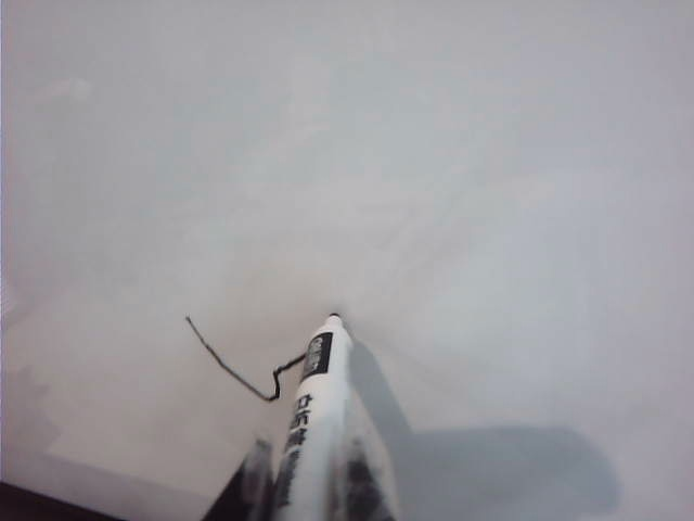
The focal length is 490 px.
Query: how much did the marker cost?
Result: can't tell from the photo
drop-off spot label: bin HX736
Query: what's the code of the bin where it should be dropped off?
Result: HX736
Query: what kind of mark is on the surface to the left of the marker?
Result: a thin, dark, crooked line
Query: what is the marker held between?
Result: the marker is between the gripper's dark fingers.
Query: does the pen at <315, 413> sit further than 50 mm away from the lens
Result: yes
